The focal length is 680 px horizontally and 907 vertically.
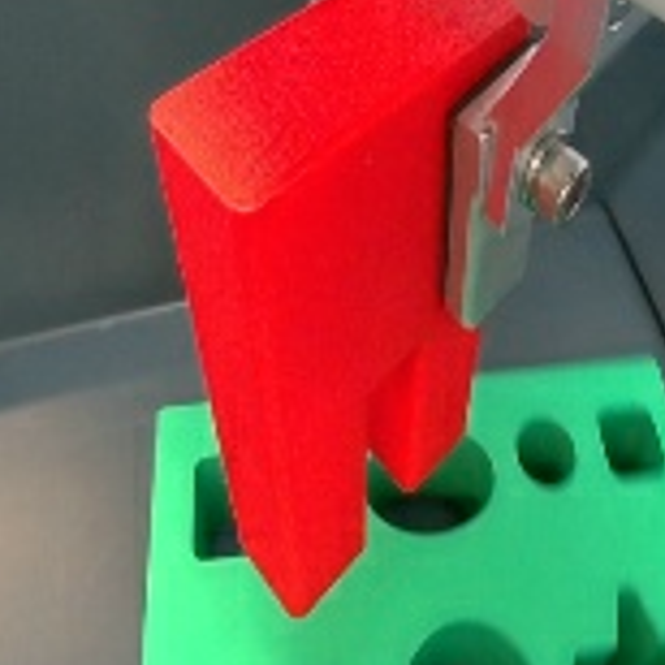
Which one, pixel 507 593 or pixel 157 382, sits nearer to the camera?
pixel 507 593

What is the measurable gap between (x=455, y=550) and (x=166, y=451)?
124 mm

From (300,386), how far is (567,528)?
180 mm

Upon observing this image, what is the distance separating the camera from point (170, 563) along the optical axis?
26.6cm

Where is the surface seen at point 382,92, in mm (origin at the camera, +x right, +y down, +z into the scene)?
(8, -30, 112)

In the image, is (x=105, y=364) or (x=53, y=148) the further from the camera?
(x=105, y=364)

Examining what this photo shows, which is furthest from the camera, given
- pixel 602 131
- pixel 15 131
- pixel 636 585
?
pixel 602 131

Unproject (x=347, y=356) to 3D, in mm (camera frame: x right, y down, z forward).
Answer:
(3, 4, 136)

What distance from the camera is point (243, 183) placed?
0.105 meters

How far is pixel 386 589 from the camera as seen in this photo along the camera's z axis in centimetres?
25.9

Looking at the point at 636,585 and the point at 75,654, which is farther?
the point at 75,654

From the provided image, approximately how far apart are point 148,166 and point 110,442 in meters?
0.106

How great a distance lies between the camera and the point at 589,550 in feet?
0.865

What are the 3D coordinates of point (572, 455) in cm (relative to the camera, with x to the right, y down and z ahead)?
(10.6, 4.1, 28.7)

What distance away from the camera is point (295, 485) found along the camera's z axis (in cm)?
14.7

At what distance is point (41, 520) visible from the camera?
32.9 cm

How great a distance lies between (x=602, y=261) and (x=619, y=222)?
25 millimetres

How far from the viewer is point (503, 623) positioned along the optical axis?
9.90 inches

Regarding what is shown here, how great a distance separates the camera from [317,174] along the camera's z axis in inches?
4.21

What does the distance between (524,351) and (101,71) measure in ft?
0.785

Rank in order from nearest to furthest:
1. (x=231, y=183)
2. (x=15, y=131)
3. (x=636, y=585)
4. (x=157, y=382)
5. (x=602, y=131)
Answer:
(x=231, y=183), (x=636, y=585), (x=15, y=131), (x=157, y=382), (x=602, y=131)

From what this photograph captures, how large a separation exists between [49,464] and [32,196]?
99 millimetres

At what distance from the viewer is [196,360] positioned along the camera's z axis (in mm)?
369
